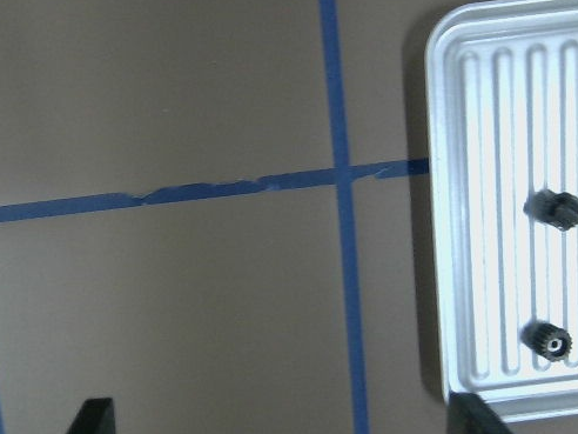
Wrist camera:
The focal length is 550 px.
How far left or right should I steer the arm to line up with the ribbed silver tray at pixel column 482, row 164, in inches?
right: 5.4 inches
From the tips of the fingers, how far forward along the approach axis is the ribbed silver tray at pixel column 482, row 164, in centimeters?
18.4 centimeters
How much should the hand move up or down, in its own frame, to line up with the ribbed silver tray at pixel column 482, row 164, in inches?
up: 2.6 inches
